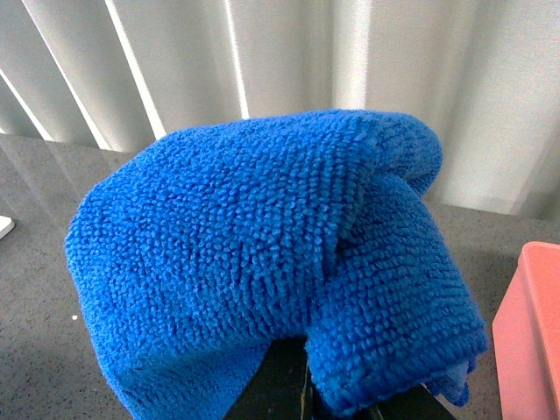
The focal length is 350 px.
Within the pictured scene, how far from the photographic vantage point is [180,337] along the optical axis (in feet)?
0.245

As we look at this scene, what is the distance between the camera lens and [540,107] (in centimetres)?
35.4

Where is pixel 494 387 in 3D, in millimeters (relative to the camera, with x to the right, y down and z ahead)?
(186, 153, 297)

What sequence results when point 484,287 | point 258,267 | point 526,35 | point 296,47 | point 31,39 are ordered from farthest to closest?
1. point 31,39
2. point 296,47
3. point 484,287
4. point 526,35
5. point 258,267

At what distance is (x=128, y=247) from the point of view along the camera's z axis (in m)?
0.081

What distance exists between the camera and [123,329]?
80mm

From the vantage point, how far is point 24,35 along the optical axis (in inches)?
21.78

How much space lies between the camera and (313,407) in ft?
0.217

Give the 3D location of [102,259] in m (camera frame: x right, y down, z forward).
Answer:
(-0.043, 0.012, 0.083)

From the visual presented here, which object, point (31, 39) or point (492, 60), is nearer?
point (492, 60)

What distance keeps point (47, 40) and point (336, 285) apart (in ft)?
2.066

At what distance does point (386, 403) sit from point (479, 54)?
41.1cm

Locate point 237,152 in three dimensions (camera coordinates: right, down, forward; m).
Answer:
(-0.010, -0.013, 0.081)

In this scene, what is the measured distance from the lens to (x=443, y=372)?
6.3 cm

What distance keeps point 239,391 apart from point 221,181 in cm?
6.0

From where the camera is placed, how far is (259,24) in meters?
0.400

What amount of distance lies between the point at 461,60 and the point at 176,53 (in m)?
0.360

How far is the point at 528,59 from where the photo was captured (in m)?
0.335

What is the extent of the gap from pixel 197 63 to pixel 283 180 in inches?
19.07

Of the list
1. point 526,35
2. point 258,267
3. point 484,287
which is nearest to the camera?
point 258,267

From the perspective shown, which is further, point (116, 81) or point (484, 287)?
point (116, 81)

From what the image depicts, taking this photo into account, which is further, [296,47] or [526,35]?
[296,47]

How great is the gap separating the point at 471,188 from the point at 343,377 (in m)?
0.474
